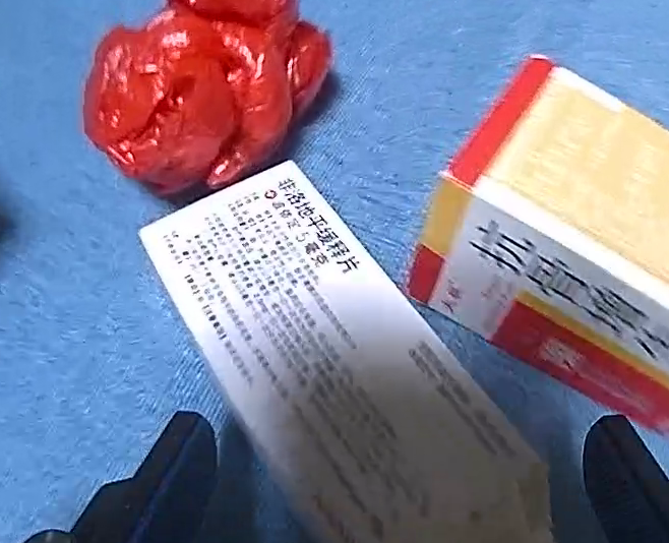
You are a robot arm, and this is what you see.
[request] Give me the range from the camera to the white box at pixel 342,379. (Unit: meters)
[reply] 0.13m.
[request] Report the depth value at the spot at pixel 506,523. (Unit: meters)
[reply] 0.11m.
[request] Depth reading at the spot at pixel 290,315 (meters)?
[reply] 0.14m.
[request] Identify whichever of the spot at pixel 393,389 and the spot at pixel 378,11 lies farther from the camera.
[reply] The spot at pixel 378,11.
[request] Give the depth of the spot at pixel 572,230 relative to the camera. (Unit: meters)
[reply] 0.11m.
